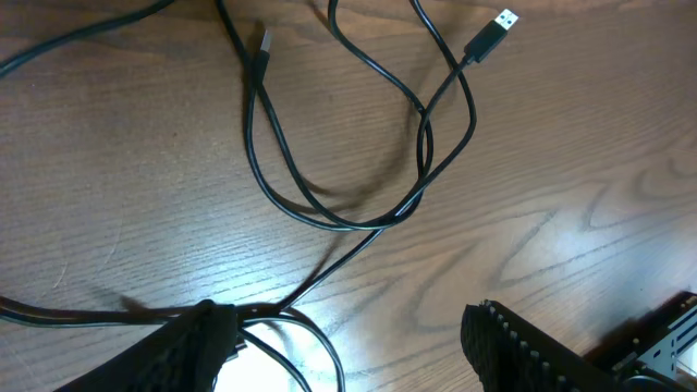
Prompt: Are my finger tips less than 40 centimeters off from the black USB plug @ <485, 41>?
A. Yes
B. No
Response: A. Yes

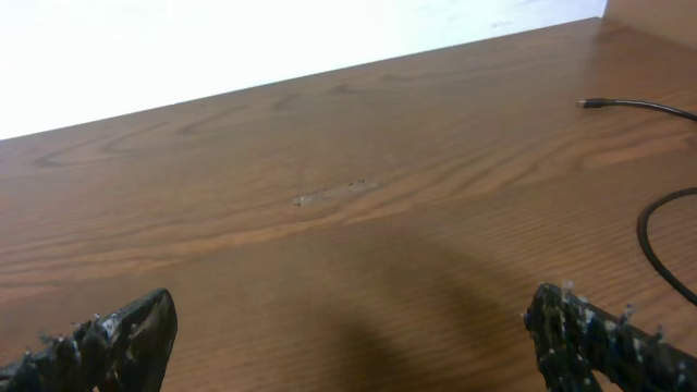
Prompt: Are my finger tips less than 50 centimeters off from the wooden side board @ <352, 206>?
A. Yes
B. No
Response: A. Yes

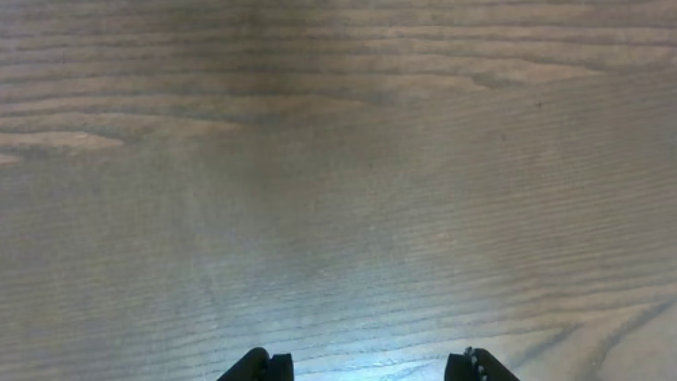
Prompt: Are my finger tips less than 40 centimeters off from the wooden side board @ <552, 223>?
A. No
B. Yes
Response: B. Yes

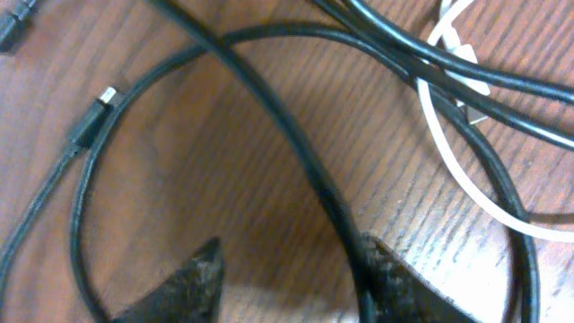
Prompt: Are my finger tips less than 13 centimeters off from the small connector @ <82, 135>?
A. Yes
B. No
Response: A. Yes

